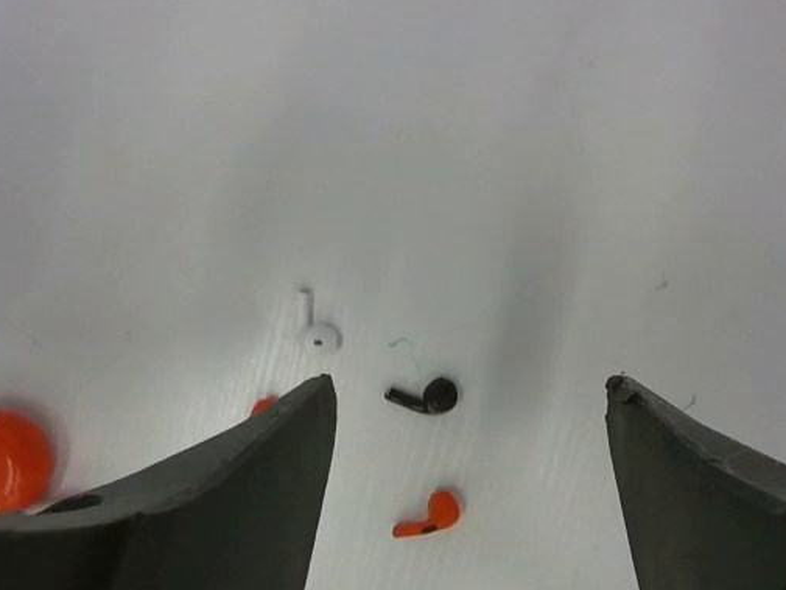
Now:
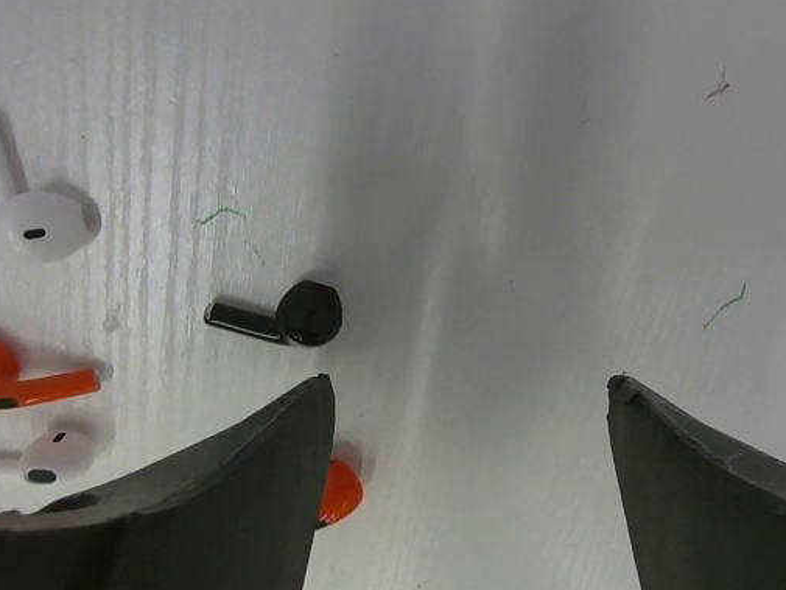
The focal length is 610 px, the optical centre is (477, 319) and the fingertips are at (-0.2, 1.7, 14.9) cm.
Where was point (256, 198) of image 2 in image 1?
[419, 335]
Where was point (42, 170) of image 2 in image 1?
[321, 317]
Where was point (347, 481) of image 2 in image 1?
[449, 507]
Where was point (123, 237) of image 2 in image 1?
[352, 350]
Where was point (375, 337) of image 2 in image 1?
[474, 411]
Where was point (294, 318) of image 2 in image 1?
[431, 398]
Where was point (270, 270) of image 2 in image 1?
[421, 372]
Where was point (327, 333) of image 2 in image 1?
[447, 408]
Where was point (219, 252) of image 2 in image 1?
[397, 361]
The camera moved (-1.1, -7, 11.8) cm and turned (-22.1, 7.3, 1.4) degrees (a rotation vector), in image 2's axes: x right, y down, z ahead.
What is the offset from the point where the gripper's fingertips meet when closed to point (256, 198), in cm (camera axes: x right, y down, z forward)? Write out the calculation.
Same point in image 1: (419, 335)
Lens distortion: small
Without the rotation = (419, 335) rotated by (22.1, -7.3, -1.4) degrees = (329, 90)
Shift in y = 90 - 198 = -108 px
Pixels from centre = 90 - 319 = -229 px
Depth = (focal length · move down - pixels from centre · move ahead) / shift = (610 · (-7) - (-229) · 11.8) / (-108) = (-4270 - (-2702.2)) / (-108) = -1567.8 / (-108) = 14.5 cm
Right of the camera = (x - centre x) · depth / focal length = (256 - 477) · 14.5 / 610 = -5.3 cm
Down from the camera = (y - centre y) · depth / focal length = (198 - 319) · 14.5 / 610 = -2.9 cm
Offset = (right, down, depth) - fingertips = (-5.3, -2.9, 14.5) - (-0.2, 1.7, 14.9) = (-5.1, -4.6, -0.4) cm
Between the fingers? no
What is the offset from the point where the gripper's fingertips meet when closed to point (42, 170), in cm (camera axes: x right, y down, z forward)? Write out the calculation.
Same point in image 1: (321, 317)
Lens distortion: small
Without the rotation = (321, 317) rotated by (22.1, -7.3, -1.4) degrees = (214, 68)
Shift in x = 214 - 42 = 172 px
Pixels from centre = 214 - 477 = -263 px
Depth = (focal length · move right - pixels from centre · move ahead) / shift = (610 · (-1.1) - (-263) · 11.8) / 172 = (-671 - (-3103.4)) / 172 = 2432.4 / 172 = 14.1 cm
Right of the camera ≈ -10.2 cm
Down from the camera ≈ -3.5 cm
Offset = (right, down, depth) - fingertips = (-10.2, -3.5, 14.1) - (-0.2, 1.7, 14.9) = (-10.0, -5.2, -0.8) cm
Between the fingers? no
